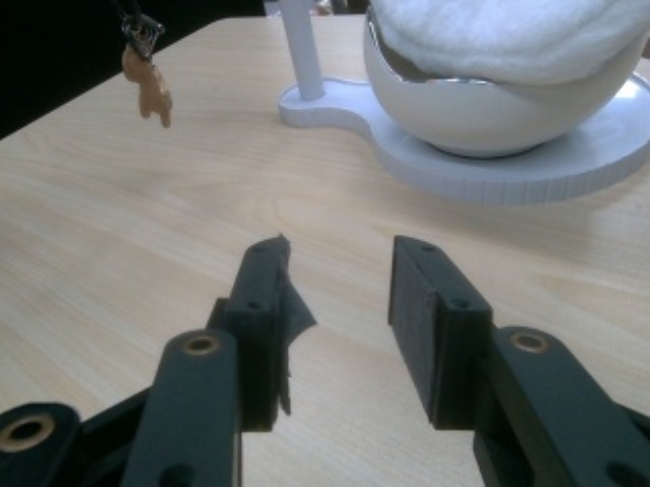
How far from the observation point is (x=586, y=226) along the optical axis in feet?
0.719

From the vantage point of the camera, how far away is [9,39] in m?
0.520

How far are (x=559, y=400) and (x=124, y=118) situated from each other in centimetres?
45.8

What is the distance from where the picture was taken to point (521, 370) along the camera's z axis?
6.5cm

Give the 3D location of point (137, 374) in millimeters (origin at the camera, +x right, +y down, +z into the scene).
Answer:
(-87, 61, 199)

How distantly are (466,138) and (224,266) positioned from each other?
0.468 feet

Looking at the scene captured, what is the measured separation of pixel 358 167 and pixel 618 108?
0.152m

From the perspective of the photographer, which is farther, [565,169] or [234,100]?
[234,100]

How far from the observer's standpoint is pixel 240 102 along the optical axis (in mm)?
402

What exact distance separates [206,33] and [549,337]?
0.628m

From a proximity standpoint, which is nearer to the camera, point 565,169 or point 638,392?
point 638,392

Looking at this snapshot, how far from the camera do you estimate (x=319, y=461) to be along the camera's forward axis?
0.159 m

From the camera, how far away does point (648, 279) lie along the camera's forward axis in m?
0.191

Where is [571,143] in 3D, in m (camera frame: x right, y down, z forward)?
(0.133, -0.054, 0.246)

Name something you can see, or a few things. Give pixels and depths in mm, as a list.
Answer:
- white bowl [498,100]: 196 mm
- charm [149,92]: 263 mm

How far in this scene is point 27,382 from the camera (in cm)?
20.7

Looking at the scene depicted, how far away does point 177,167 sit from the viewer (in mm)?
336

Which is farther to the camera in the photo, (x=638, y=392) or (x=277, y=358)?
(x=638, y=392)
